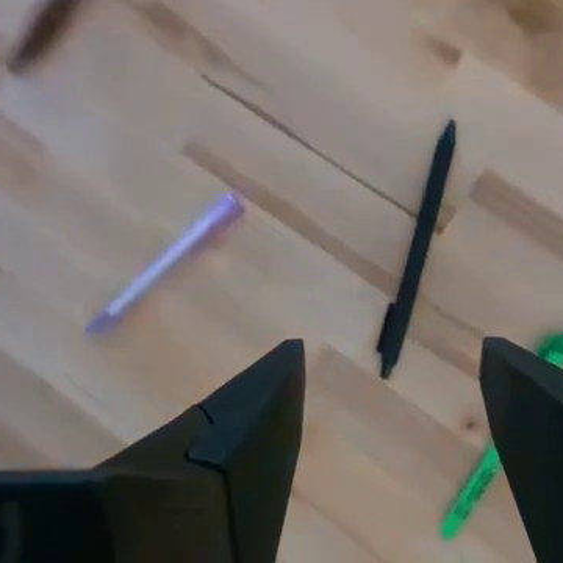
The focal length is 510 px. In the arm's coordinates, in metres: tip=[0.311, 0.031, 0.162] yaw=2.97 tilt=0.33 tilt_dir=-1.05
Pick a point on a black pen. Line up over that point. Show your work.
Black pen: pixel (418, 247)
Going straight down, the gripper lands at: (444, 279)
Gap right in the image ≈ -0.014 m
Gap up in the image ≈ 0.017 m
Image right, in the arm's axes = (cos(yaw), sin(yaw)) = (cos(2.97), sin(2.97)) = (-0.985, 0.171)
Image up, in the arm's axes = (-sin(yaw), cos(yaw)) = (-0.171, -0.985)
Move = gap right × image right + gap up × image up = -0.014 × (-0.985, 0.171) + 0.017 × (-0.171, -0.985) = (0.011, -0.019) m
New position = tip + move = (0.311, 0.031) + (0.011, -0.019) = (0.322, 0.012) m
Length of the move = √(0.011² + (-0.019)²) = 0.022 m
Lined up to begin with (within 0.02 m)? 0.022 ≥ 0.02, so no
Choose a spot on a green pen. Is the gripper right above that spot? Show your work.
Green pen: pixel (474, 490)
Going straight down, the gripper lands at: (444, 279)
Gap right in the image ≈ 0.020 m
Gap up in the image ≈ -0.118 m
Image right, in the arm's axes = (cos(yaw), sin(yaw)) = (cos(2.97), sin(2.97)) = (-0.985, 0.171)
Image up, in the arm's axes = (-sin(yaw), cos(yaw)) = (-0.171, -0.985)
Move = gap right × image right + gap up × image up = 0.020 × (-0.985, 0.171) + (-0.118) × (-0.171, -0.985) = (0.000, 0.120) m
New position = tip + move = (0.311, 0.031) + (0.000, 0.120) = (0.311, 0.151) m
Length of the move = √(0.000² + 0.120²) = 0.120 m
Lined up (within 0.02 m)? 0.120 ≥ 0.02, so no
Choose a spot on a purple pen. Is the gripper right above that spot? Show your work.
Purple pen: pixel (164, 261)
Going straight down, the gripper lands at: (444, 279)
Gap right in the image ≈ -0.165 m
Gap up in the image ≈ 0.008 m
Image right, in the arm's axes = (cos(yaw), sin(yaw)) = (cos(2.97), sin(2.97)) = (-0.985, 0.171)
Image up, in the arm's axes = (-sin(yaw), cos(yaw)) = (-0.171, -0.985)
Move = gap right × image right + gap up × image up = -0.165 × (-0.985, 0.171) + 0.008 × (-0.171, -0.985) = (0.161, -0.036) m
New position = tip + move = (0.311, 0.031) + (0.161, -0.036) = (0.472, -0.005) m
Length of the move = √(0.161² + (-0.036)²) = 0.165 m
Lined up (within 0.02 m)? 0.165 ≥ 0.02, so no
